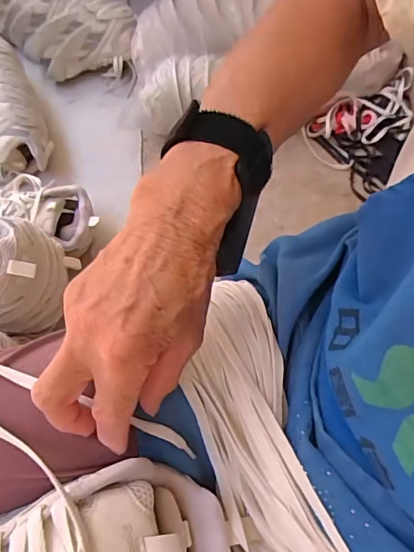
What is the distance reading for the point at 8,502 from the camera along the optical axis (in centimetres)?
27.3

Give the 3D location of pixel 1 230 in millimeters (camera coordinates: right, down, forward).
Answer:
(-231, -47, 544)

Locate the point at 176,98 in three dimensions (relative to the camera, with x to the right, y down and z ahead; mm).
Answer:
(-55, -313, 900)

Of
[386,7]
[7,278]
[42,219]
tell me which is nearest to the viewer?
[386,7]

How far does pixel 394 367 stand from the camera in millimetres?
233

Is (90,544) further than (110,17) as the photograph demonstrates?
No

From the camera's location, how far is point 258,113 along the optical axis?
0.269m

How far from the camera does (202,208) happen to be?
0.251 m

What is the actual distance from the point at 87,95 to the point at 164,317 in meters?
0.992

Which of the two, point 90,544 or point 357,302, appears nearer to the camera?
point 90,544

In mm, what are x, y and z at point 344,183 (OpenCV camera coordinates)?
(263, -170, 929)

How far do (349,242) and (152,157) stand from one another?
0.713 meters

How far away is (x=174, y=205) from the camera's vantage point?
251 mm

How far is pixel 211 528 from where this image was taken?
0.288m

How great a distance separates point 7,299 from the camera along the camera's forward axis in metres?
0.542

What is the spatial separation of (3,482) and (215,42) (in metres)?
0.932

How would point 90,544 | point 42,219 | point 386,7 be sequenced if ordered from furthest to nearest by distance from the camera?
1. point 42,219
2. point 386,7
3. point 90,544

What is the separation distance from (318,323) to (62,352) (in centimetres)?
17.5

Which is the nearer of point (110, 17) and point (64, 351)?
point (64, 351)

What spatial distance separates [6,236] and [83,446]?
12.90 inches

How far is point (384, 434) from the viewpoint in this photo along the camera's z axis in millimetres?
245

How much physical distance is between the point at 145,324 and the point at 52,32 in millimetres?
1031

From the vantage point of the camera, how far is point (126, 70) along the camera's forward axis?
3.662 feet
